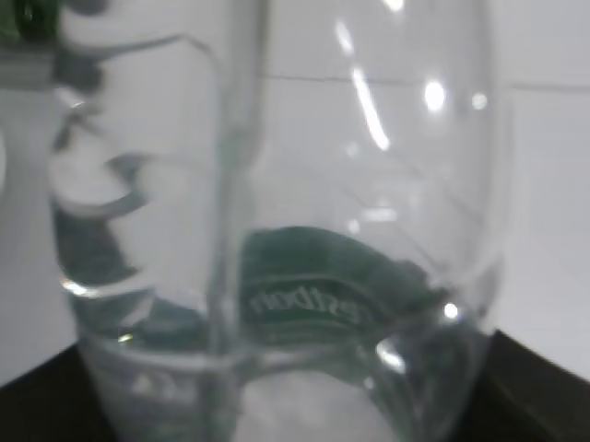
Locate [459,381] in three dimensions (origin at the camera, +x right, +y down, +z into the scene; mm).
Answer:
(26, 28, 72)

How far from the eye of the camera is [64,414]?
0.061 metres

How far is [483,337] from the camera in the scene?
0.084 meters

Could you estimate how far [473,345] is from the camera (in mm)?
79

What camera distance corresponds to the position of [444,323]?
0.293ft

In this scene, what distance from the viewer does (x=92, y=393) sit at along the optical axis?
0.218 feet

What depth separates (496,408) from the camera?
0.198 feet

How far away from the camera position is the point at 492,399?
0.205ft

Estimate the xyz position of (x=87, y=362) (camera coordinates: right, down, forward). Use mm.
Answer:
(-35, 26, 76)

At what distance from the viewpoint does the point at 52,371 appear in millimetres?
73

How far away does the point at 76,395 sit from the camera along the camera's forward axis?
0.066 m
